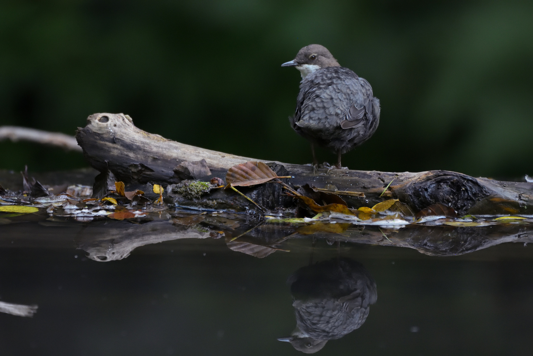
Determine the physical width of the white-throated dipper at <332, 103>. That'd be about 9.7 cm.
